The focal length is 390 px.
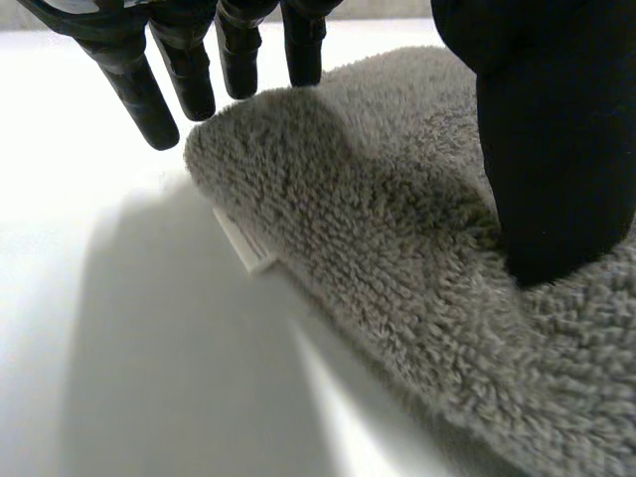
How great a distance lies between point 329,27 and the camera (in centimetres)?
63.7

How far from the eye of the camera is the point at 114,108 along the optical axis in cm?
42.7

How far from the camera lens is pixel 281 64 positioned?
1.748 ft

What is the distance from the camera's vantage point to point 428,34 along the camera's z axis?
2.167 feet
